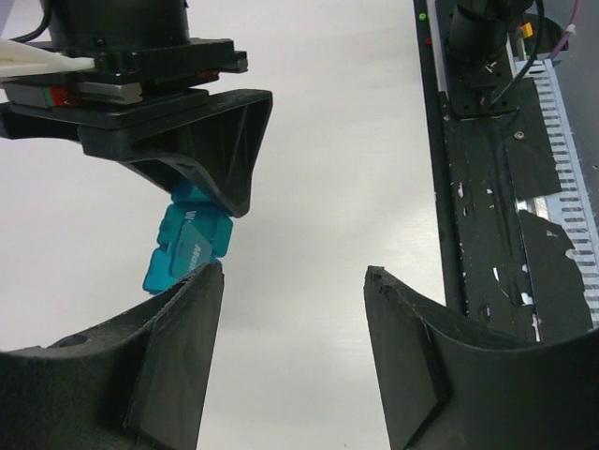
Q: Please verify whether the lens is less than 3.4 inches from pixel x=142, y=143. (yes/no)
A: No.
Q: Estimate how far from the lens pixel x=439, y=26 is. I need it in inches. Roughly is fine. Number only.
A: 18
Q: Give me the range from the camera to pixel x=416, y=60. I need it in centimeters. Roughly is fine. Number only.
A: 46
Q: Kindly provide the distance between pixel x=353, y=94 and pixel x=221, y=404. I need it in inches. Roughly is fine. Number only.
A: 15
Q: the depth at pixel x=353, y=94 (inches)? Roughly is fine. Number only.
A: 18
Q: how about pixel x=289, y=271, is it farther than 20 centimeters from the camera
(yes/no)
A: Yes.
